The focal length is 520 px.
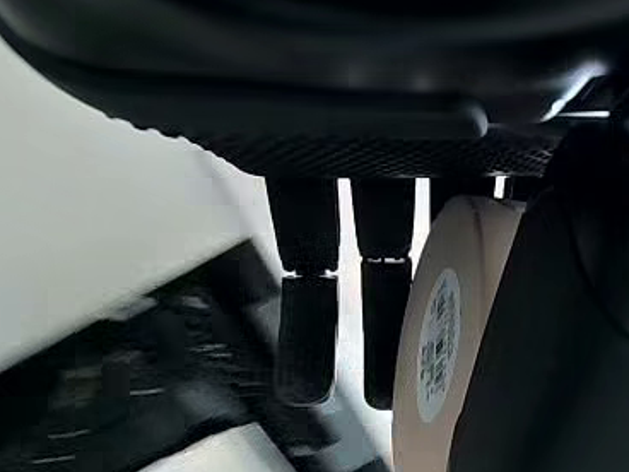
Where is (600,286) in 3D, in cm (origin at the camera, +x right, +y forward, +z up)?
(2.8, 4.7, -0.5)

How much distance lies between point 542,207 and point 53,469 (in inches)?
37.48

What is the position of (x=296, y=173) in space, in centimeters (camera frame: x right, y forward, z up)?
(-0.3, 10.3, 1.2)

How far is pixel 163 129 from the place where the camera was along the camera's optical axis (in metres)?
0.070

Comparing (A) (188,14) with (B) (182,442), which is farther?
(B) (182,442)

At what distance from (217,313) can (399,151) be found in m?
0.752

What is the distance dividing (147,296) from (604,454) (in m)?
0.806

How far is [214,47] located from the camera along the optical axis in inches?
2.15

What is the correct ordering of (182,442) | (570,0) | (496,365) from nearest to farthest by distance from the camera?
(570,0) < (496,365) < (182,442)

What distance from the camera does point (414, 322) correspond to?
13.1 centimetres

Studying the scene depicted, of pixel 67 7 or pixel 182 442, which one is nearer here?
pixel 67 7

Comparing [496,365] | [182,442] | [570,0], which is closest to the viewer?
[570,0]

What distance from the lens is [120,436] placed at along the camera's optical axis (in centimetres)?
83.8

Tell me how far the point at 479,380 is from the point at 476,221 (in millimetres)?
42

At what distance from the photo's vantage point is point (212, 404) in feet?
2.743

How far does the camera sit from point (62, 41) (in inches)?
2.33

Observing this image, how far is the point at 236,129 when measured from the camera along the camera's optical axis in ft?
0.217

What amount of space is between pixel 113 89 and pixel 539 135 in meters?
0.055

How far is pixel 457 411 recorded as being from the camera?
100mm

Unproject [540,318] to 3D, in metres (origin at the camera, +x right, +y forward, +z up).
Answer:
(0.026, 0.055, -0.009)

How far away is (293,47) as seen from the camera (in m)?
0.052

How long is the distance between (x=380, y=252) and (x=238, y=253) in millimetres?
656
